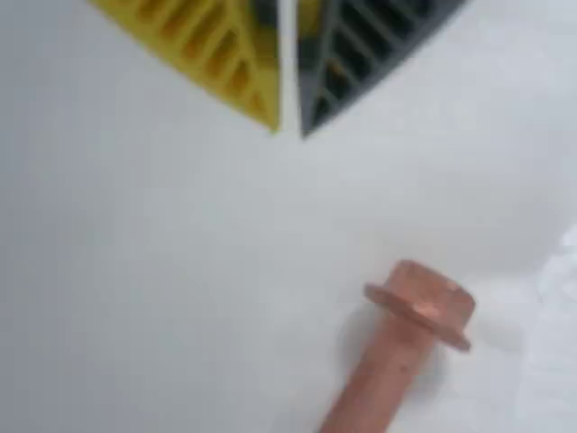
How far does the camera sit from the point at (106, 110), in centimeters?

18.3 cm

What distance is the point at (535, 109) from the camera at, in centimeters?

17.6 cm

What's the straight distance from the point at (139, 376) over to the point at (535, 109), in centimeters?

21.4 cm

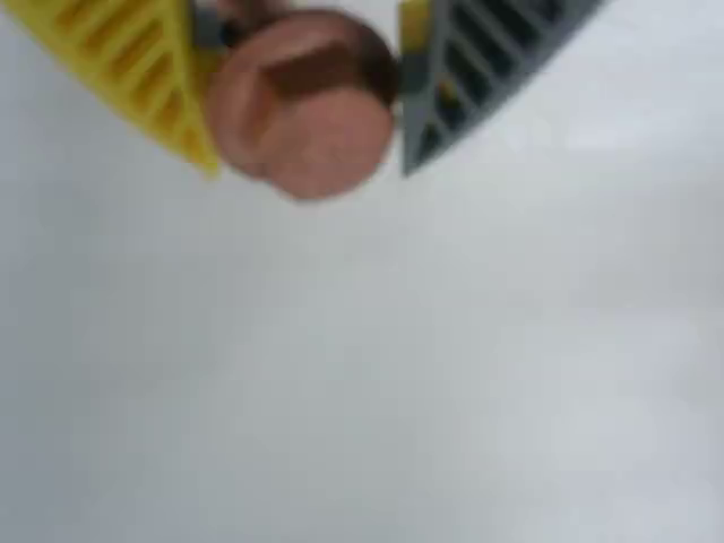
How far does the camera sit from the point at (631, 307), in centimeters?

15.9 cm

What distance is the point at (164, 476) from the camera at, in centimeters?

18.5 cm

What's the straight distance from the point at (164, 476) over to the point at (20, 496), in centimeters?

6.1 cm

